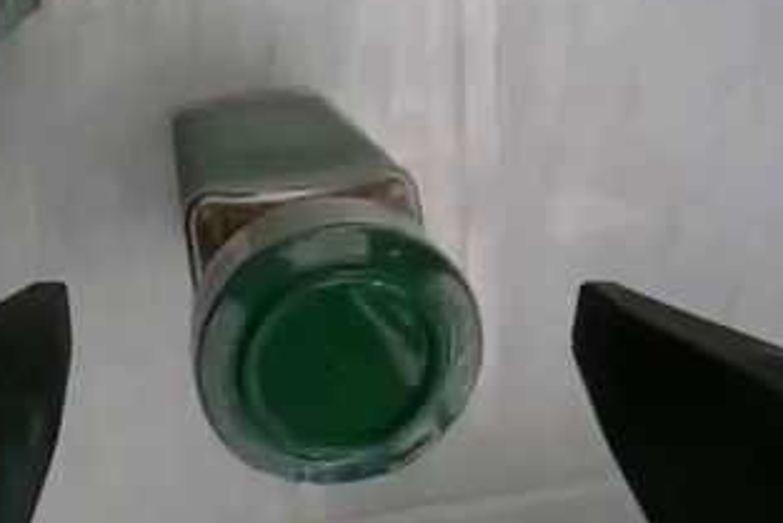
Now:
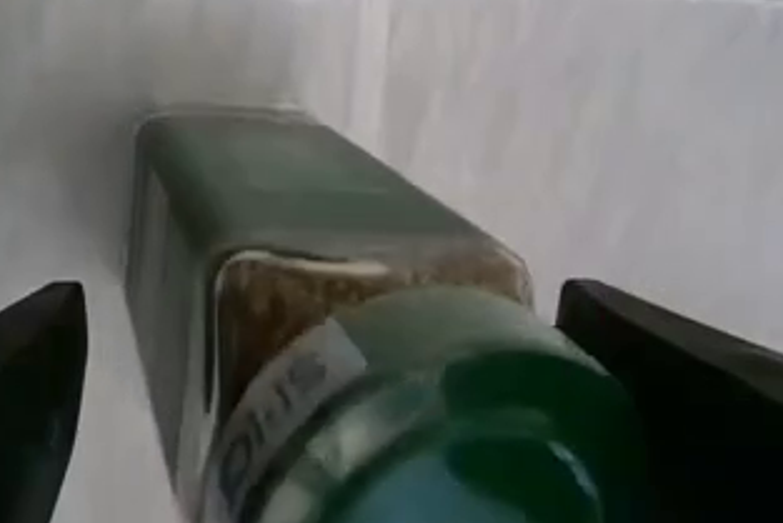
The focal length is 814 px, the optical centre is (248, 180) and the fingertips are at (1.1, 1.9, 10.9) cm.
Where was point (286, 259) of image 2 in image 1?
[233, 198]
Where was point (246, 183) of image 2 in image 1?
[217, 150]
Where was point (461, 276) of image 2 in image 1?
[352, 191]
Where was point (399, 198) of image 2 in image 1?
[327, 145]
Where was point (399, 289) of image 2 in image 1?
[292, 203]
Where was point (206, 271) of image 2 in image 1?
[185, 214]
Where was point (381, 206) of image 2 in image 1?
[310, 152]
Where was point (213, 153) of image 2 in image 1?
[200, 132]
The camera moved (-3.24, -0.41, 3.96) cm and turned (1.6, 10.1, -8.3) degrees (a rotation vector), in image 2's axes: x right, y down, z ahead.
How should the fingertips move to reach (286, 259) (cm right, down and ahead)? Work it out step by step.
In image 1: (233, 198)
Lens distortion: small
With the camera's turn undone = (233, 198) rotated by (-1.6, -10.1, 8.3) degrees = (84, 208)
Parallax in x = 84 - 286 = -202 px
Pixels from centre = 84 - 248 = -164 px
Depth = (focal length * move right - pixels from centre * move ahead) / parallax = (814 * (-3.24) - (-164) * 3.96) / (-202) = (-2637.36 - (-649.44)) / (-202) = -1987.92 / (-202) = 9.8 cm
Right of the camera = (x - centre x) * depth / focal length = (286 - 248) * 9.8 / 814 = 0.5 cm
Down from the camera = (y - centre y) * depth / focal length = (259 - 180) * 9.8 / 814 = 1.0 cm
From the fingertips = (right, down, depth) - fingertips = (0.5, 1.0, 9.8) - (1.1, 1.9, 10.9) = (-0.6, -0.9, -1.1) cm
If I closed now, would that point be between the fingertips? maybe
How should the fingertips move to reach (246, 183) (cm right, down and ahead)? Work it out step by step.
In image 1: (217, 150)
Lens distortion: small
With the camera's turn undone = (217, 150) rotated by (-1.6, -10.1, 8.3) degrees = (75, 158)
Parallax in x = 75 - 246 = -171 px
Pixels from centre = 75 - 248 = -173 px
Depth = (focal length * move right - pixels from centre * move ahead) / parallax = (814 * (-3.24) - (-173) * 3.96) / (-171) = (-2637.36 - (-685.08)) / (-171) = -1952.28 / (-171) = 11.4 cm
Right of the camera = (x - centre x) * depth / focal length = (246 - 248) * 11.4 / 814 = 0.0 cm
Down from the camera = (y - centre y) * depth / focal length = (183 - 180) * 11.4 / 814 = 0.0 cm
From the fingertips = (right, down, depth) - fingertips = (0.0, 0.0, 11.4) - (1.1, 1.9, 10.9) = (-1.1, -1.9, 0.5) cm
If I closed now, would that point be between the fingertips? maybe
